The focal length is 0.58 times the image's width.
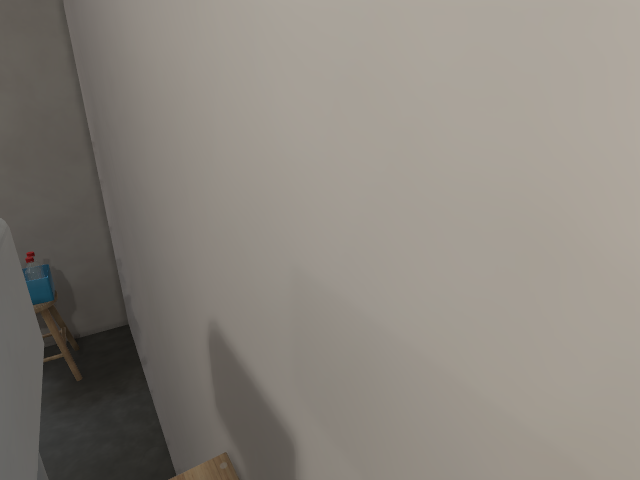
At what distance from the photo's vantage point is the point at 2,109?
6.119 ft

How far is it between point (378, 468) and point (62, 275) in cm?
252.0

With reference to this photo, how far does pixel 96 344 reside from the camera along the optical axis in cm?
230.4

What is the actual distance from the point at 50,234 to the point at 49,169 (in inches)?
14.22

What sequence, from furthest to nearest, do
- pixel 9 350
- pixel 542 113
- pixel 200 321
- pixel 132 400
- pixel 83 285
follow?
1. pixel 83 285
2. pixel 132 400
3. pixel 200 321
4. pixel 9 350
5. pixel 542 113

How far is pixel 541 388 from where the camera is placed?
0.122 meters

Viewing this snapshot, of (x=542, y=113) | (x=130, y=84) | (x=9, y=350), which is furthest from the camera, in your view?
(x=130, y=84)

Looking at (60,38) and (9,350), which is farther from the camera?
(60,38)

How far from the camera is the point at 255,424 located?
411 mm

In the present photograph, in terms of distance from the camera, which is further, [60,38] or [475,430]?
[60,38]

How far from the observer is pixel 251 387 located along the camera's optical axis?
1.303ft

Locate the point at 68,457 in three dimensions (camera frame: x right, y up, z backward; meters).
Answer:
(-1.041, -0.900, -1.581)

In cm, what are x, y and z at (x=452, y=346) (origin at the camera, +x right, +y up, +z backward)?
(5.2, -4.2, -15.1)

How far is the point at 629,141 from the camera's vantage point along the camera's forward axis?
0.091m

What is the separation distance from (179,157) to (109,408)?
1.836 meters

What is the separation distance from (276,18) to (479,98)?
145 millimetres

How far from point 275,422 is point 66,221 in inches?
89.94

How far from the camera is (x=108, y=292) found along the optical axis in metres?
2.383

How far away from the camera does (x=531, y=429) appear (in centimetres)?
12.8

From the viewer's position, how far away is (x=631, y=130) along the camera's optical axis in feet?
0.296

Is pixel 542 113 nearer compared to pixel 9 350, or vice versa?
pixel 542 113

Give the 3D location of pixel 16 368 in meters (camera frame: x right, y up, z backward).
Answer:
(-0.140, -0.059, -0.176)

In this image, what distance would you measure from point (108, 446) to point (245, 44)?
1.909m
